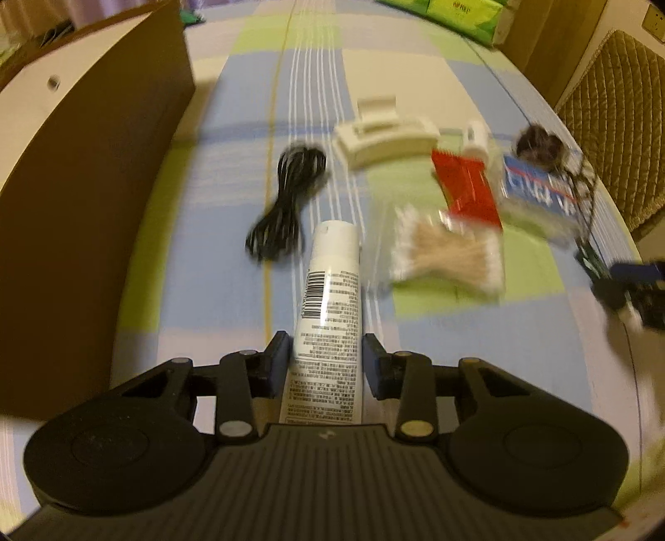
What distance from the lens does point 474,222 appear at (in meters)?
0.19

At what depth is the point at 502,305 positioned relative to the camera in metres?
0.18

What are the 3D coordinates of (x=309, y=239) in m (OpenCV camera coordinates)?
(-0.012, -0.017, 0.203)

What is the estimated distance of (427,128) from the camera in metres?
0.23

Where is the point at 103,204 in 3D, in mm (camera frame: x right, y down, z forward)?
(-137, -37, 151)

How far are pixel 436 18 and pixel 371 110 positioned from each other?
0.39 meters

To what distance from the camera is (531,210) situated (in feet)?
0.65

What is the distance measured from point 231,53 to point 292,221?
29.8cm

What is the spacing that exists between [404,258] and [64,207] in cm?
19.3

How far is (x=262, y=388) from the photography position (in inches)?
3.74

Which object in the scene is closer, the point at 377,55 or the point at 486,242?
the point at 486,242

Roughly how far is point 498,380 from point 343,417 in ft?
0.22

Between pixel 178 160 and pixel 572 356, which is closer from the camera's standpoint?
pixel 572 356

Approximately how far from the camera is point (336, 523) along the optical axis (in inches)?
1.45

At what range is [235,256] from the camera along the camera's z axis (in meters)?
0.20

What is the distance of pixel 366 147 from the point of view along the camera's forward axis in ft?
0.71

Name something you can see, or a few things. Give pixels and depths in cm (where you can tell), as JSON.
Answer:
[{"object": "black cable", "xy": [287, 199]}, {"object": "white tube", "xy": [330, 291], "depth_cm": 14.8}, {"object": "red packet", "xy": [465, 187], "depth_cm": 19.9}]
